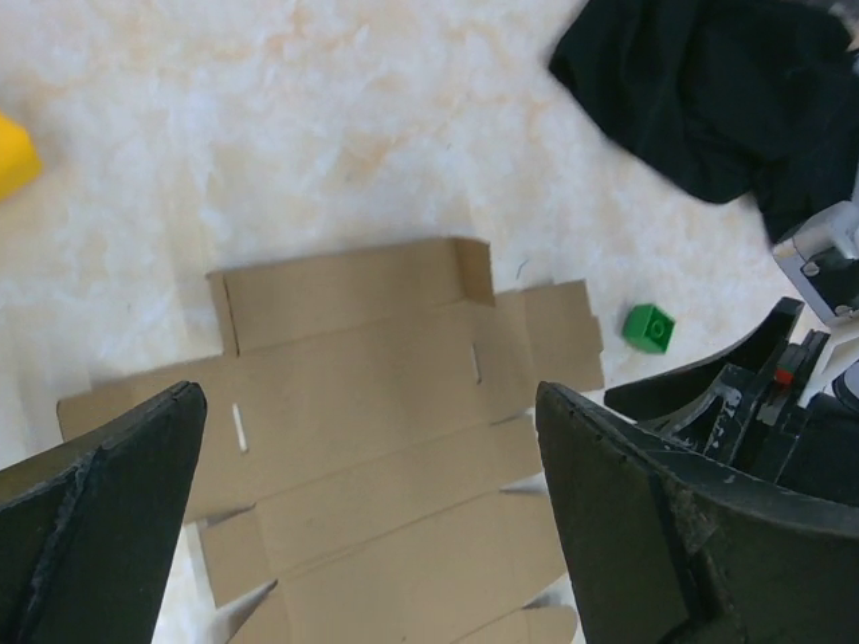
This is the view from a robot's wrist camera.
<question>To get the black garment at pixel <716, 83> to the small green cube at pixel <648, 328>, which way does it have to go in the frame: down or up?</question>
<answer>down</answer>
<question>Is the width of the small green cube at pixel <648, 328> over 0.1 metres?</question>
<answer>No.</answer>
